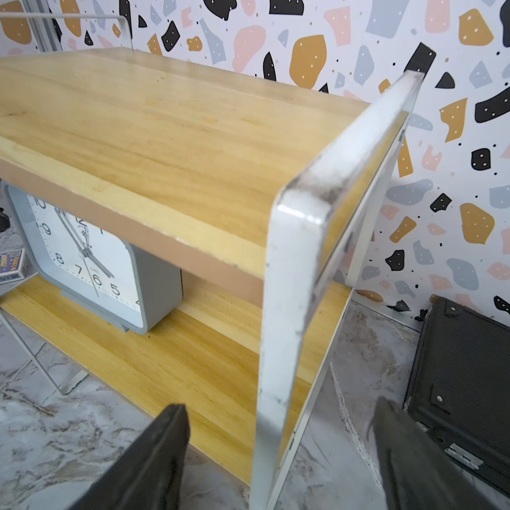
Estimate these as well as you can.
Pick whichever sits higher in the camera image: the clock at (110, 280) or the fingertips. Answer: The clock at (110, 280)
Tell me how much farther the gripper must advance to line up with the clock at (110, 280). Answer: Approx. 0.147 m
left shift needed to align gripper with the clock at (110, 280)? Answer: Yep
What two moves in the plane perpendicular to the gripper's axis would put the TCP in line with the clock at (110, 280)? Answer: Left by 0.150 m, then down by 0.042 m
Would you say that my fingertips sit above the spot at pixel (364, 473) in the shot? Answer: Yep
